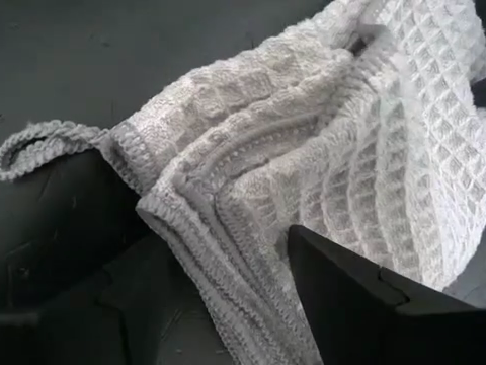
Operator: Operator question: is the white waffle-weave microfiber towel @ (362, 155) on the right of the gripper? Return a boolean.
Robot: true
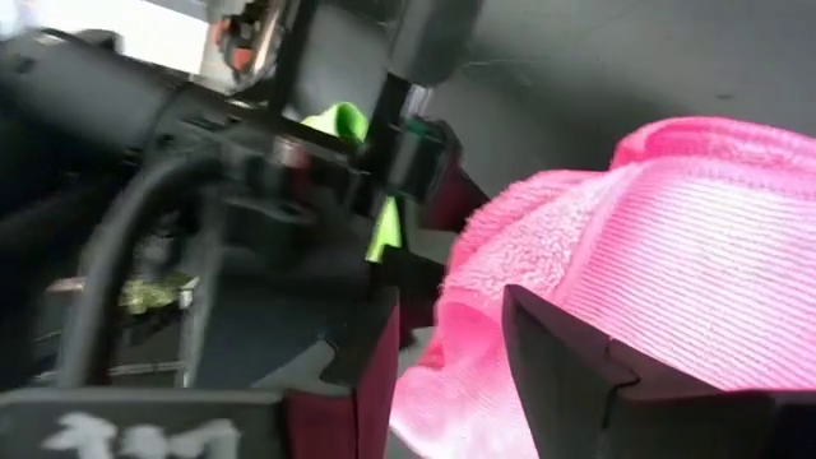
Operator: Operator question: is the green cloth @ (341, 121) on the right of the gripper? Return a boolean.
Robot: false
